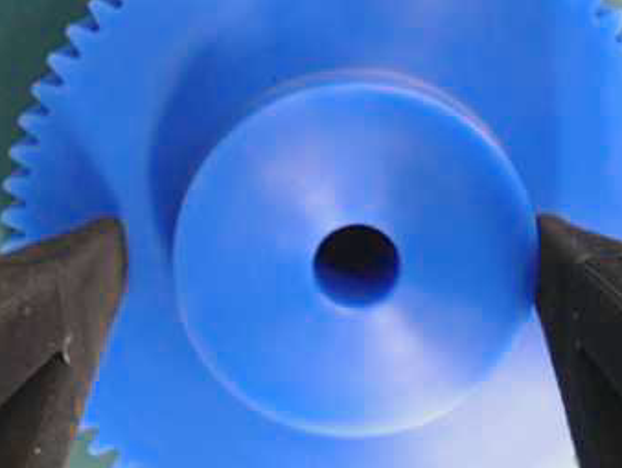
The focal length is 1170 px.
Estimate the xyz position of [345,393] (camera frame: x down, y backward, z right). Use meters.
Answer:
(0.021, -0.155, 0.005)

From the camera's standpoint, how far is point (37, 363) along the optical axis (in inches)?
5.51

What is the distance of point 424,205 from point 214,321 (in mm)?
31

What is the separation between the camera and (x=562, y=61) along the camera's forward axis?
6.07 inches

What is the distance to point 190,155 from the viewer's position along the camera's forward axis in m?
0.155

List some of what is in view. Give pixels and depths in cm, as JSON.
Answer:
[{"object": "small gear", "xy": [356, 262], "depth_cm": 16.1}]

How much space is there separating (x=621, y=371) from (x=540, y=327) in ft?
0.126

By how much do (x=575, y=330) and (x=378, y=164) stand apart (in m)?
0.032

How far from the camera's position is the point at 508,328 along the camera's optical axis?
0.153 metres

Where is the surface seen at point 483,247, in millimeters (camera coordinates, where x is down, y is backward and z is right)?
(2, -151, 22)

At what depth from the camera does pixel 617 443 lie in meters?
0.135

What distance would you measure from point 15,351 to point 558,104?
0.251ft

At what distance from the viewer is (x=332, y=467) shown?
170 millimetres

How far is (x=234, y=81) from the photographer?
0.153 metres

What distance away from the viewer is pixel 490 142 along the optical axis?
146 mm
